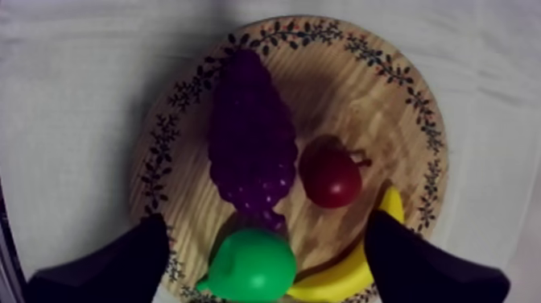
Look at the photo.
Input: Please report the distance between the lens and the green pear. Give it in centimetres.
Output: 22
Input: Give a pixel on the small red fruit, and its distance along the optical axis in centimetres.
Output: 329,177, 23 cm
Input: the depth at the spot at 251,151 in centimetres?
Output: 20
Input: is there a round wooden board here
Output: yes
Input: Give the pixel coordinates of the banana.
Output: 337,277
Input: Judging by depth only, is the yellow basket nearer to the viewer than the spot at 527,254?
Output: yellow basket not visible
